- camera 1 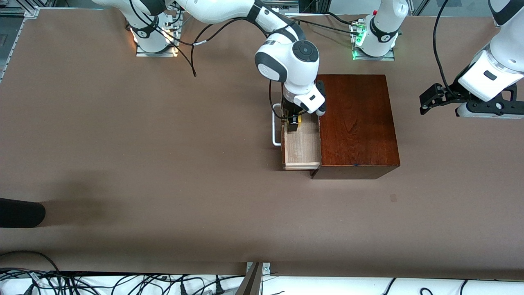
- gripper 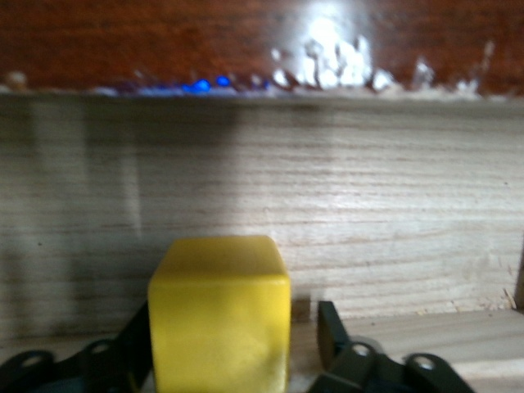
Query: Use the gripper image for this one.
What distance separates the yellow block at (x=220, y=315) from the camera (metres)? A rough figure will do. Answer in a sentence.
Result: The camera is 0.11m from the yellow block at (x=220, y=315).
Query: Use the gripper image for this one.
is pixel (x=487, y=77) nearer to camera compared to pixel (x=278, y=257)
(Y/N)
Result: Y
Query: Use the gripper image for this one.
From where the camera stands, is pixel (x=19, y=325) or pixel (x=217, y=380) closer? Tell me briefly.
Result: Closer: pixel (x=217, y=380)
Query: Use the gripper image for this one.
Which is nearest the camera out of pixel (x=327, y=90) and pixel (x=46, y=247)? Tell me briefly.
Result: Going with pixel (x=327, y=90).
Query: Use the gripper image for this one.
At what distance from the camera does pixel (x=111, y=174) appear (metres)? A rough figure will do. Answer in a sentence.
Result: The depth is 0.15m.
